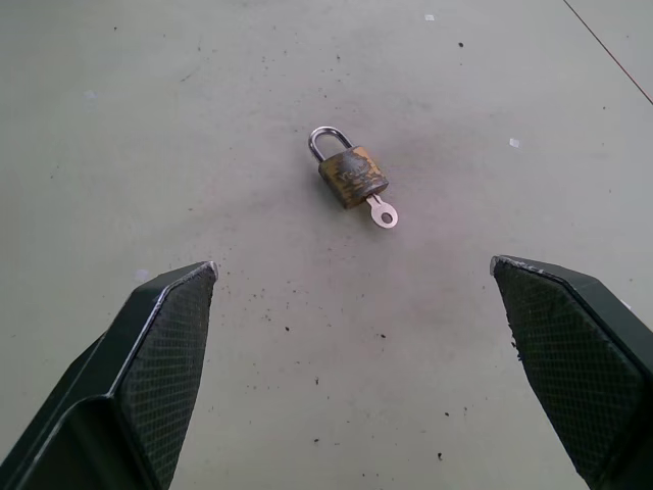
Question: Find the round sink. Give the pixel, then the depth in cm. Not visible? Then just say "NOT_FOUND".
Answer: NOT_FOUND

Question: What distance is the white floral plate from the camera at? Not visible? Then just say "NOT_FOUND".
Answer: NOT_FOUND

Question: Say the depth of the key. Not visible? Then just say "NOT_FOUND".
Answer: About 18.7 cm

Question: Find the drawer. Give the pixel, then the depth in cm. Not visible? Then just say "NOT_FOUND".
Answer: NOT_FOUND

